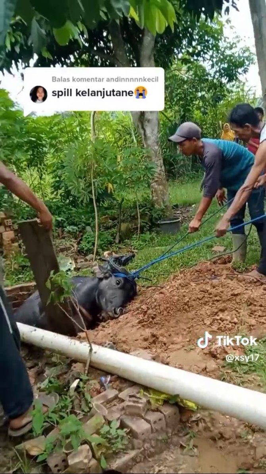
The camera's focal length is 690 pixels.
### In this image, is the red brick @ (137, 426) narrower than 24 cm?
Yes.

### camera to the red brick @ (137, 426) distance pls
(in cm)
It's 376 cm away.

